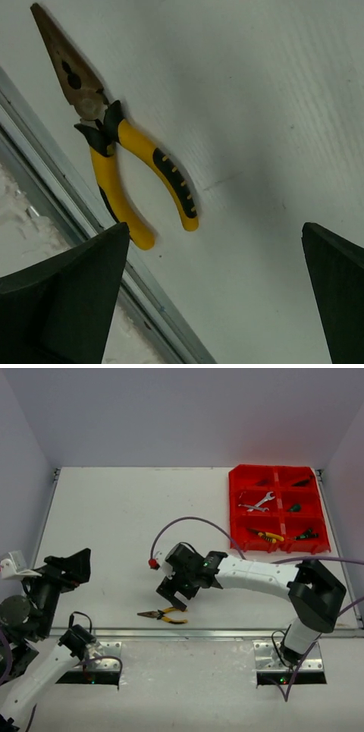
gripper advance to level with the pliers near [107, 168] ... 5.4 cm.
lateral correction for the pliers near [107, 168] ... Left by 6.9 cm.
